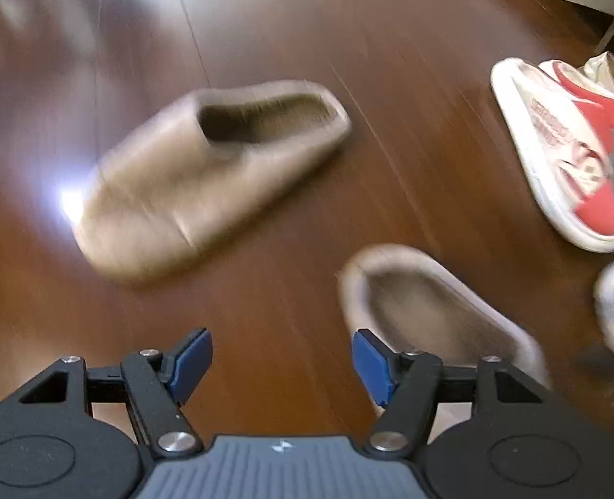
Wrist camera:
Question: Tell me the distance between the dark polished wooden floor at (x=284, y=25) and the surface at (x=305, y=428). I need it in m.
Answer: 0.481 m

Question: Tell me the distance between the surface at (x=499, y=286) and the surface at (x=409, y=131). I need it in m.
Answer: 0.179 m

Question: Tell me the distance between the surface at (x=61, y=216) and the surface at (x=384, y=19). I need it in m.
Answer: 0.494 m

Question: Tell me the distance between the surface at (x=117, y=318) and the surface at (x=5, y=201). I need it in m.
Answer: 0.258 m

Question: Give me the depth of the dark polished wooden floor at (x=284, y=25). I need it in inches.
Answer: 16.7 in

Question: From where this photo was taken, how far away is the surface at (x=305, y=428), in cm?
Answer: 24.3 cm

